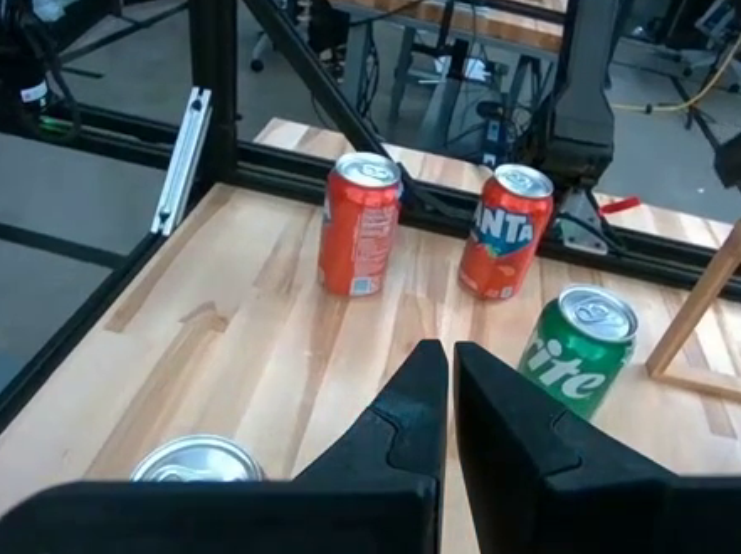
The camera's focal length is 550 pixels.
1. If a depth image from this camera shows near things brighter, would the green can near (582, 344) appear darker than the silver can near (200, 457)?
Yes.
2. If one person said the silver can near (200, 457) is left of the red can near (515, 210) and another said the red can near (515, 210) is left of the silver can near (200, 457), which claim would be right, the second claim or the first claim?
The first claim.
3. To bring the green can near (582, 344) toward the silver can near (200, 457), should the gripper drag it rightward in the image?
No.
